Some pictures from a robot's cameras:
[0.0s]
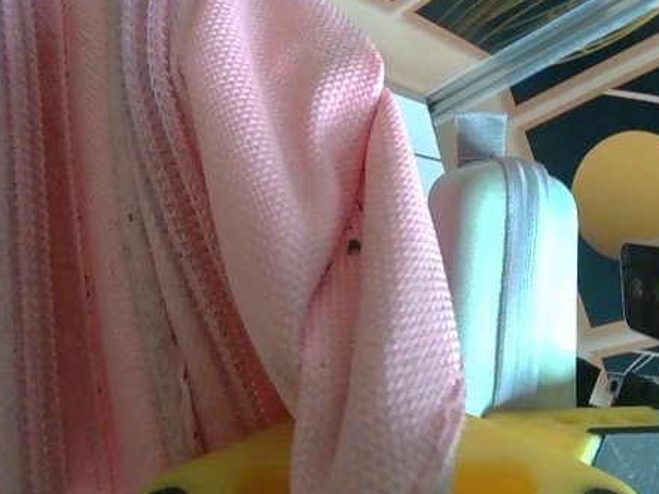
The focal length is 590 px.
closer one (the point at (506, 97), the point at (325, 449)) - The point at (325, 449).
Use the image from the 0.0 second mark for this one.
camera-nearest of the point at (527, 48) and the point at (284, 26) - The point at (284, 26).
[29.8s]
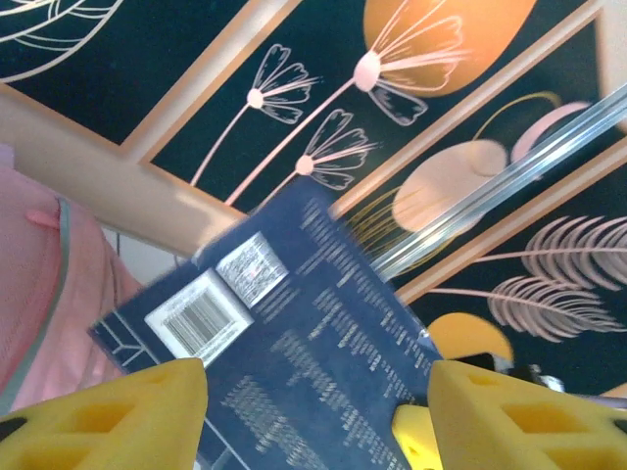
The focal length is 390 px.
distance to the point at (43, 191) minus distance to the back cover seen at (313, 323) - 16.6 cm.
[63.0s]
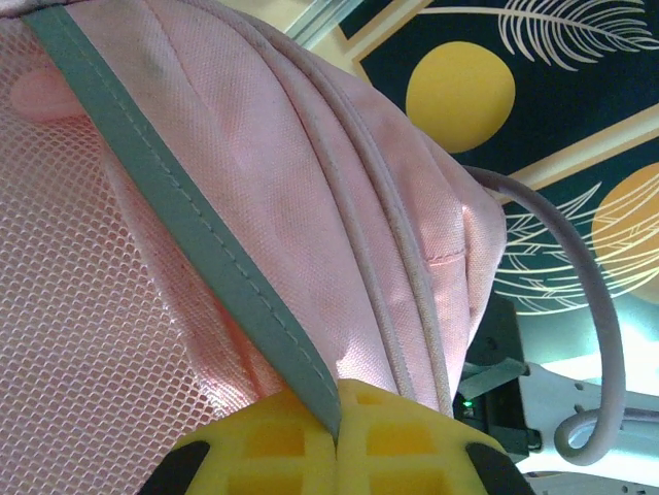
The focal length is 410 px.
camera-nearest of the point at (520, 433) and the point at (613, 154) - The point at (520, 433).
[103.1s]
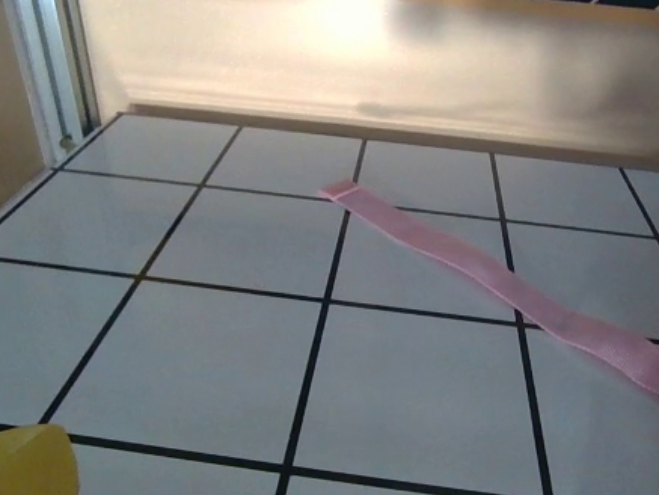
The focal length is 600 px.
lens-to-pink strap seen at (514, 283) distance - 32.7 cm.
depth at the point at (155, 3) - 46.4 cm.
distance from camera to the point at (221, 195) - 39.3 cm.
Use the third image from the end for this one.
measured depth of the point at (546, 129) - 76.0 cm.
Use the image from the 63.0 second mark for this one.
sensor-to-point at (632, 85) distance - 56.8 cm.
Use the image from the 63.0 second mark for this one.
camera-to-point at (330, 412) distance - 7.2 cm.
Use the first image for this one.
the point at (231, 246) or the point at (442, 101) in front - The point at (231, 246).
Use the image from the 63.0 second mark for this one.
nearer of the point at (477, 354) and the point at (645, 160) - The point at (477, 354).
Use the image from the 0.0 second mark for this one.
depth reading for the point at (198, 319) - 9.8 cm.
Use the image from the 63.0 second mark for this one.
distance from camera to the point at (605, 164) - 61.4 cm.
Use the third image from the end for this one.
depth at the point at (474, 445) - 7.1 cm.
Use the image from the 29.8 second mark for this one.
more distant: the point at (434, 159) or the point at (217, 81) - The point at (434, 159).
